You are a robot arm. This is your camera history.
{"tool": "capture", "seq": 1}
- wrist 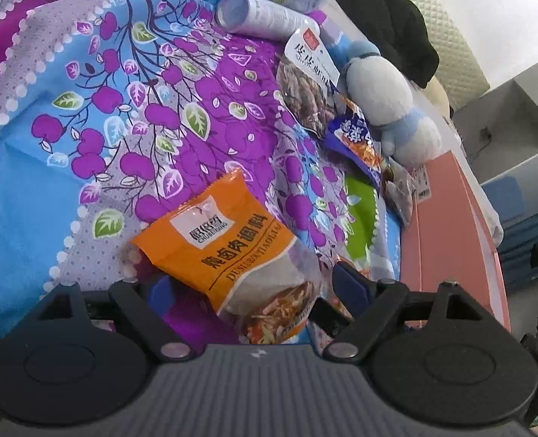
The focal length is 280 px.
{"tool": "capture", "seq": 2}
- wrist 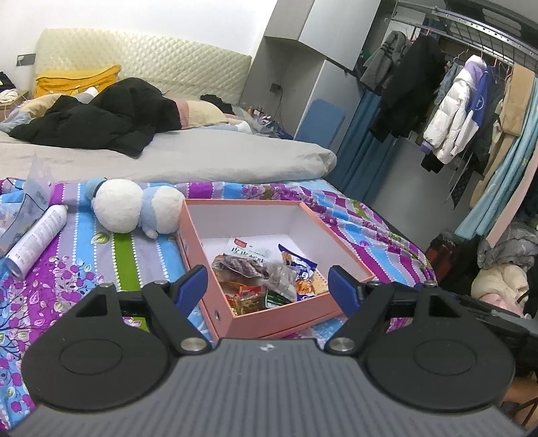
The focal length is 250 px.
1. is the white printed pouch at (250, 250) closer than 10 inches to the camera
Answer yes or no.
no
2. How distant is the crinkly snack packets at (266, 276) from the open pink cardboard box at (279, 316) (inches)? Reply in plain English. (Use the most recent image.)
As the crow flies, the open pink cardboard box at (279, 316) to the crinkly snack packets at (266, 276) is 5.4 inches.
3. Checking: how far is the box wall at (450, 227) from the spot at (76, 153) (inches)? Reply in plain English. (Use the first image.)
The actual distance between the box wall at (450, 227) and the spot at (76, 153) is close to 16.2 inches.
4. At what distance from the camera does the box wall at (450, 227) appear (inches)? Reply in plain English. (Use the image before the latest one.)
The camera sees the box wall at (450, 227) at a depth of 13.0 inches.
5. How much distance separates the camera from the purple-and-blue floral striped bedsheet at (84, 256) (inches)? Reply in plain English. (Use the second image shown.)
The purple-and-blue floral striped bedsheet at (84, 256) has a depth from the camera of 16.8 inches.
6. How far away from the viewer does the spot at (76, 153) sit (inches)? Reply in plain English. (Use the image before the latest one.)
The spot at (76, 153) appears at a camera distance of 5.2 inches.
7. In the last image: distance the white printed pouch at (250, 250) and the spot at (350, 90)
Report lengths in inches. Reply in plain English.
Going straight from the white printed pouch at (250, 250) to the spot at (350, 90) covers 89.1 inches.
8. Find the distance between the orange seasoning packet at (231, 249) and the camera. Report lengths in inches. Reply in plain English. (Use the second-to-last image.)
The depth of the orange seasoning packet at (231, 249) is 5.6 inches.
